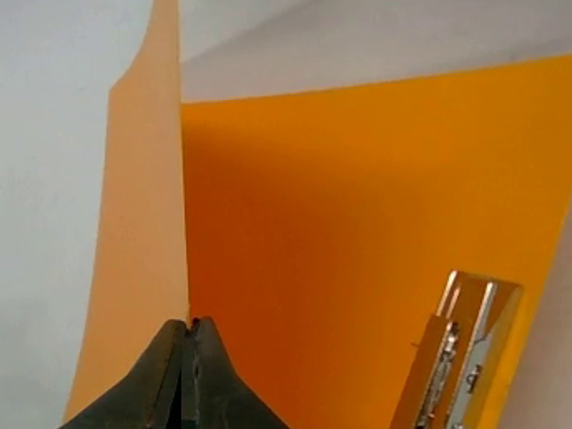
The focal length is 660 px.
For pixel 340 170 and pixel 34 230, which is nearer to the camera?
pixel 340 170

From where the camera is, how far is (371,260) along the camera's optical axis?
0.288 metres

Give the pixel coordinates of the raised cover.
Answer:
[145, 226]

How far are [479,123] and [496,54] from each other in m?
0.041

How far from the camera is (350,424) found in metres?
0.278

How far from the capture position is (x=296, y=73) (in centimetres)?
36.1

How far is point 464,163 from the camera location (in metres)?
0.271

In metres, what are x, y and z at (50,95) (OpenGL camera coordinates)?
(-0.194, 0.098, -0.529)

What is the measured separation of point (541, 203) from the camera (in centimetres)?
24.8

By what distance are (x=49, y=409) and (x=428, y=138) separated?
34.2 cm

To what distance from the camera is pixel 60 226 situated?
489mm

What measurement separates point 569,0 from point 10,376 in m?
0.457

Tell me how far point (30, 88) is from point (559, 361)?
471 millimetres

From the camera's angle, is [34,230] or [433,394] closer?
[433,394]

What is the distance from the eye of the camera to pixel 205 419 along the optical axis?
0.085 m

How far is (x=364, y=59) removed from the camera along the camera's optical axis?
1.097 feet

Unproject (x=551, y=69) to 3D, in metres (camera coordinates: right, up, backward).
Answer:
(0.098, 0.054, -0.260)

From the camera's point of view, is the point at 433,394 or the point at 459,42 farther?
the point at 459,42
